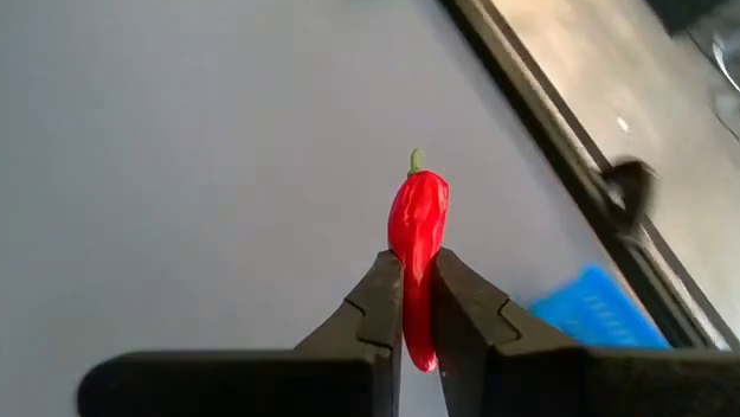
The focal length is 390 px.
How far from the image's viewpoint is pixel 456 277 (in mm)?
87

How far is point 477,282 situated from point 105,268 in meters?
0.204

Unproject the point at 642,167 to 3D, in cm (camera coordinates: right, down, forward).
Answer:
(22.3, -3.3, 31.4)

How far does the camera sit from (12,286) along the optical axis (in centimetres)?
18.9

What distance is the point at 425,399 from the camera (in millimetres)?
233

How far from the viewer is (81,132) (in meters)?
0.222

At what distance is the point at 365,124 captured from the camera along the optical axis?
0.287m

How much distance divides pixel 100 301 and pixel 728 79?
316.2 cm

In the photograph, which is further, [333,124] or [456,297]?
[333,124]

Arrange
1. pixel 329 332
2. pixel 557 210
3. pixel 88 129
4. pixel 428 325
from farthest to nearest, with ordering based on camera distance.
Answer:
1. pixel 557 210
2. pixel 88 129
3. pixel 428 325
4. pixel 329 332

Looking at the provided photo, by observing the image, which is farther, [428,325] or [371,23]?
[371,23]

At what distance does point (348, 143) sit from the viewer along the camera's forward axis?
0.908 feet

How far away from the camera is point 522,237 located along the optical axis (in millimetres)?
297

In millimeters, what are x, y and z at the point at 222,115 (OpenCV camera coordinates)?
(-98, -61, 254)

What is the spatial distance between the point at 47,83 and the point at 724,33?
10.576 ft

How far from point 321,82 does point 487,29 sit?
17.3 centimetres

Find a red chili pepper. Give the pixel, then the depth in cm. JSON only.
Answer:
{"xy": [417, 215], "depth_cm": 10.3}

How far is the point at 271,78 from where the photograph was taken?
27.5 centimetres
